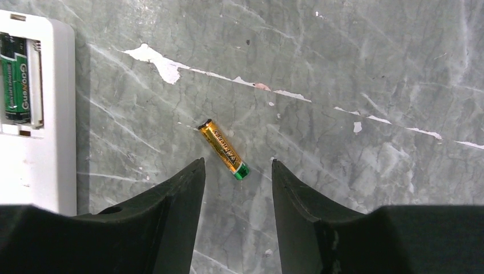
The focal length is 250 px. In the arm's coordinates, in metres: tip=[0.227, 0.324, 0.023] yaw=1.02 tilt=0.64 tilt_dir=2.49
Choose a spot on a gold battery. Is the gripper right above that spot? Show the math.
Gold battery: pixel (224, 150)
Going straight down, the gripper lands at: (236, 163)
Error right in the picture ~ -0.008 m
Error up in the picture ~ 0.009 m
Picture right, in the arm's axes = (cos(yaw), sin(yaw)) = (cos(1.02), sin(1.02)) = (0.523, 0.852)
Picture up, in the arm's axes = (-sin(yaw), cos(yaw)) = (-0.852, 0.523)
Move = error right * picture right + error up * picture up = -0.008 * (0.523, 0.852) + 0.009 * (-0.852, 0.523) = (-0.012, -0.002) m
New position = tip + move = (0.227, 0.324) + (-0.012, -0.002) = (0.215, 0.322) m
Length of the move = sqrt((-0.012)**2 + (-0.002)**2) = 0.012 m
Lined up (within 0.02 m)? 0.012 < 0.02, so yes
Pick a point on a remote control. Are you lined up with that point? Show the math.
Remote control: pixel (57, 114)
Going straight down, the gripper lands at: (236, 163)
Error right in the picture ~ -0.095 m
Error up in the picture ~ 0.034 m
Picture right, in the arm's axes = (cos(yaw), sin(yaw)) = (cos(1.02), sin(1.02)) = (0.523, 0.852)
Picture up, in the arm's axes = (-sin(yaw), cos(yaw)) = (-0.852, 0.523)
Move = error right * picture right + error up * picture up = -0.095 * (0.523, 0.852) + 0.034 * (-0.852, 0.523) = (-0.079, -0.063) m
New position = tip + move = (0.227, 0.324) + (-0.079, -0.063) = (0.148, 0.261) m
Length of the move = sqrt((-0.079)**2 + (-0.063)**2) = 0.101 m
Lined up (within 0.02 m)? 0.101 >= 0.02, so no
